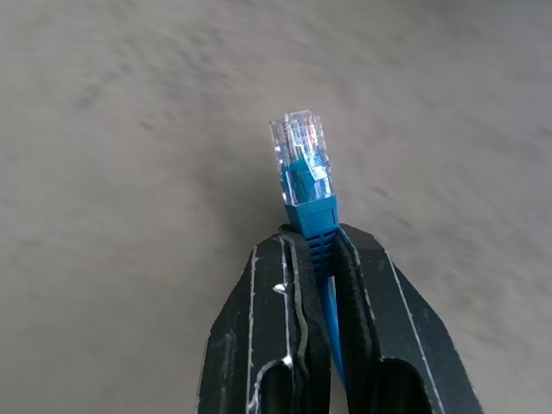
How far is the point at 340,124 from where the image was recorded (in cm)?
10.8

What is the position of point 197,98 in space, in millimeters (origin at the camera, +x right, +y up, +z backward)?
(-22, 31, -109)

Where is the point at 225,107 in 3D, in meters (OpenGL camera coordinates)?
(-0.014, 0.028, -0.109)

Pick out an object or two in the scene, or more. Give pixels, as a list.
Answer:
- blue cable (307, 194)

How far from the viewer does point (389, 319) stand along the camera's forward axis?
6.4cm

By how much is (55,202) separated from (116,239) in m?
0.021

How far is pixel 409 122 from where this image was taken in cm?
10.7

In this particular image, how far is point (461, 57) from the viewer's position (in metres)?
0.105

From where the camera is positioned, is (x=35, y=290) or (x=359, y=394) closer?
(x=359, y=394)

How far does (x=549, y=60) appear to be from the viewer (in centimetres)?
10.4

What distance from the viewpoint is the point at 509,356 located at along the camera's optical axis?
0.108 m

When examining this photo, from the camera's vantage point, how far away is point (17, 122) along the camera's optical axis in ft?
0.366

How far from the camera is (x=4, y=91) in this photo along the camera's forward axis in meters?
0.111

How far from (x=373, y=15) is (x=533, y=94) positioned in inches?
1.90

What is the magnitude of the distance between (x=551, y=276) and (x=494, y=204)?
0.025 meters

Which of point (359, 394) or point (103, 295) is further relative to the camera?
point (103, 295)
